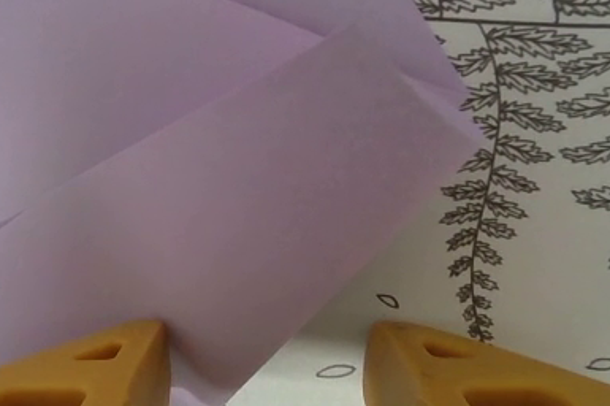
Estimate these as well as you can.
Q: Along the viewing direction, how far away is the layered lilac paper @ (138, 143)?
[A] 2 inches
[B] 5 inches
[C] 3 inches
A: [C]
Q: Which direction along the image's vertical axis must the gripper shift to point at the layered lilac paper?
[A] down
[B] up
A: [B]
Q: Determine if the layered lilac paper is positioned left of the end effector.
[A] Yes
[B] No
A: [A]
